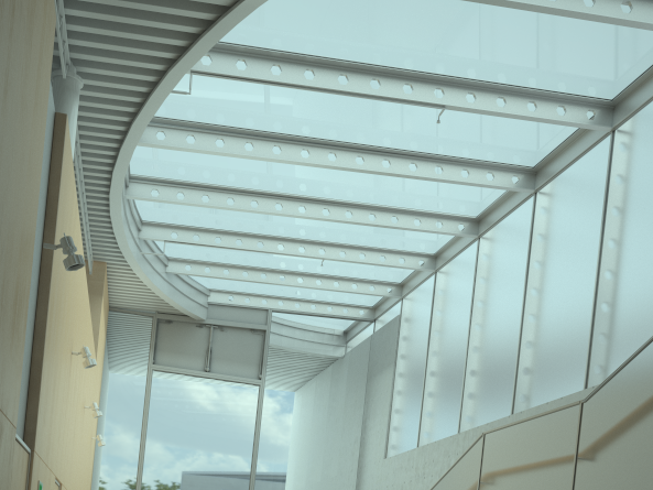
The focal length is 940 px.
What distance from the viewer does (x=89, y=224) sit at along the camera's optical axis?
12.4 metres

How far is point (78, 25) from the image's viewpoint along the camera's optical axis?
7.83 meters

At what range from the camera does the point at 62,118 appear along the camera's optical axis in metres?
6.36

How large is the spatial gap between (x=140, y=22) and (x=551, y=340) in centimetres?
499

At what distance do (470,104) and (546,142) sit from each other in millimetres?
1539

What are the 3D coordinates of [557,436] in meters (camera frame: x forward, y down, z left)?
(5.81, 1.13, -1.44)

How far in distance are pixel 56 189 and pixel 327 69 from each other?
12.2 feet

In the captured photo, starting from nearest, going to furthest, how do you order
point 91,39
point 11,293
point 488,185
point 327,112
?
point 11,293
point 91,39
point 327,112
point 488,185

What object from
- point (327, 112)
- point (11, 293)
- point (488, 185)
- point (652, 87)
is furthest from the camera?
point (488, 185)

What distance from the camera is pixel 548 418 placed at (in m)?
5.99

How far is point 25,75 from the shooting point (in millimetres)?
4353

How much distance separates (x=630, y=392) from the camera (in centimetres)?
509

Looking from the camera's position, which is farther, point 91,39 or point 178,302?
point 178,302

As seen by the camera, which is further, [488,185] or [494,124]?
[488,185]

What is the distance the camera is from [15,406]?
4.64m

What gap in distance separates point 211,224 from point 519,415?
544 centimetres

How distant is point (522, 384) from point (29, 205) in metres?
7.00

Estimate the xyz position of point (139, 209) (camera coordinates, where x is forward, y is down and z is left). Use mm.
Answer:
(13343, -424, 2477)

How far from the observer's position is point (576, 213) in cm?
1020

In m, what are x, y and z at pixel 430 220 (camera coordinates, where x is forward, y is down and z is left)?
(12.94, -0.28, -1.33)

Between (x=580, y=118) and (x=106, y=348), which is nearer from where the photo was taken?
(x=580, y=118)

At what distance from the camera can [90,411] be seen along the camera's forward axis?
13.1m

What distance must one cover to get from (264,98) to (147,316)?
775cm
